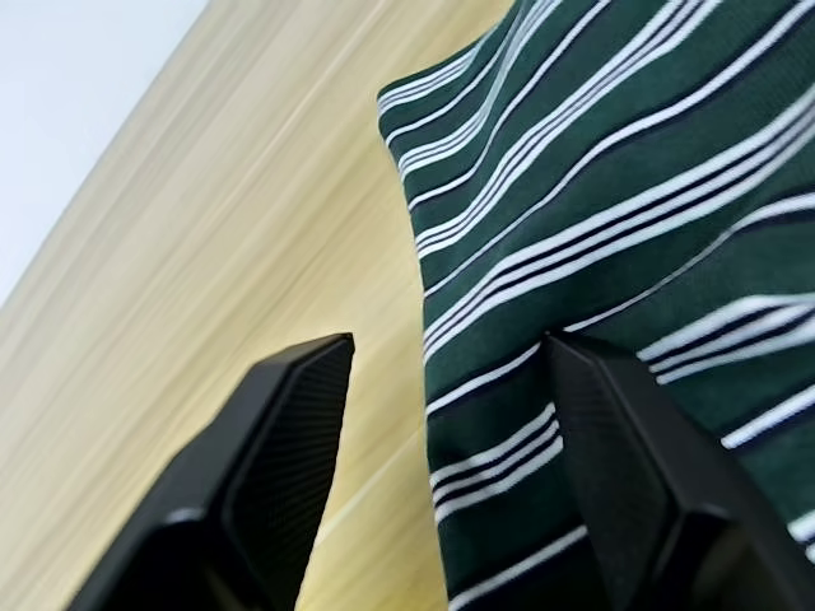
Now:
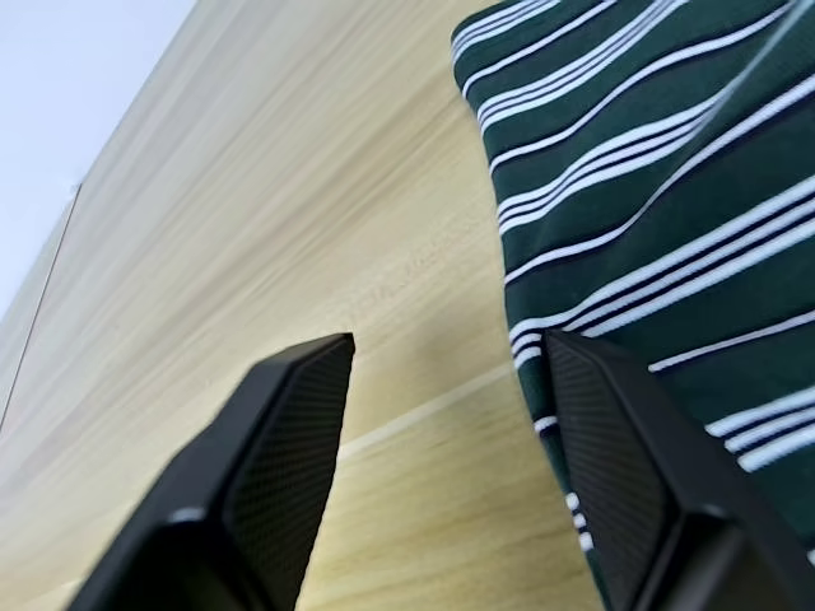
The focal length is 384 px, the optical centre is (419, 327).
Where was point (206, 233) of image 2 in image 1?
[17, 499]
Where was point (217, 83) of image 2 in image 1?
[36, 334]
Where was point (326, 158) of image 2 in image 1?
[106, 425]
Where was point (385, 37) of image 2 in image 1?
[149, 313]
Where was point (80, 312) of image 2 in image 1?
out of view
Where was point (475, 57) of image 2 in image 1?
moved
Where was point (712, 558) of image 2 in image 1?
on the gripper
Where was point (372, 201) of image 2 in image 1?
[131, 475]
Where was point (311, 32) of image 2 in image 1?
[105, 296]
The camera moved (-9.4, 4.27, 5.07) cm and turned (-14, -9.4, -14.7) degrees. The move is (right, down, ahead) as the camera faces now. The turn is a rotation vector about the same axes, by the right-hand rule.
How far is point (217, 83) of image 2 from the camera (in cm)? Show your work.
Match in image 1: (36, 334)
Lens distortion: small
Corrected for the turn = (36, 334) rotated by (14, 9.4, 14.7) degrees = (150, 162)
Shift in y = 162 − 83 = 79 px
Pixels from centre = 162 − 327 = -165 px
Depth = (focal length × move down − pixels from centre × move ahead) / shift = (384 × 4.27 − (-165) × 5.07) / 79 = (1639.68 − (-836.55)) / 79 = 2476.23 / 79 = 31.3 cm
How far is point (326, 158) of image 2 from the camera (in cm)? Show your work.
Match in image 1: (106, 425)
Lens distortion: small
Corrected for the turn = (106, 425) rotated by (14, 9.4, 14.7) degrees = (199, 260)
Shift in x = 199 − 326 = -127 px
Pixels from centre = 199 − 419 = -220 px
Depth = (focal length × move right − pixels from centre × move ahead) / shift = (384 × (-9.4) − (-220) × 5.07) / (-127) = (-3609.6 − (-1115.4)) / (-127) = -2494.2 / (-127) = 19.6 cm
